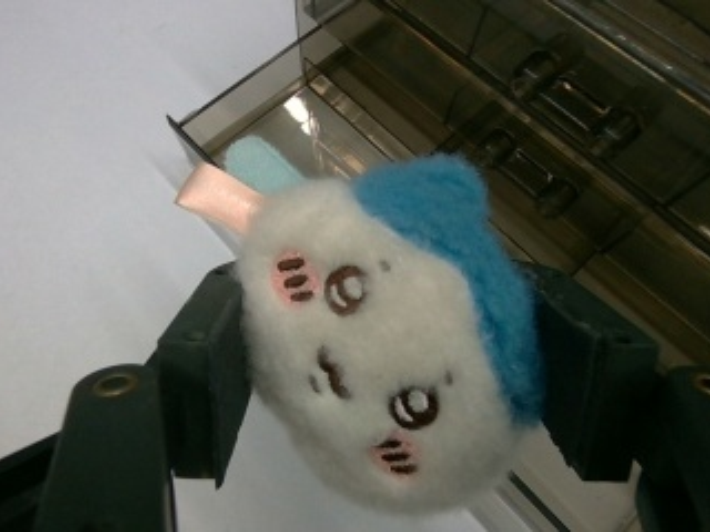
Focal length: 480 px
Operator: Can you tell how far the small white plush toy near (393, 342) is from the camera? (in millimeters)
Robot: 63 mm
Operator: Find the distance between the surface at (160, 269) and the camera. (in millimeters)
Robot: 196 mm
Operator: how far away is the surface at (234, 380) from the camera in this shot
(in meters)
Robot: 0.069 m
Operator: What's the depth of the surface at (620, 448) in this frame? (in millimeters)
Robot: 67 mm
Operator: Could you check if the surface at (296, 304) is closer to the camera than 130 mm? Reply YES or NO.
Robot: YES
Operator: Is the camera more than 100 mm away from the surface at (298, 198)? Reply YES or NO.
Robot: NO
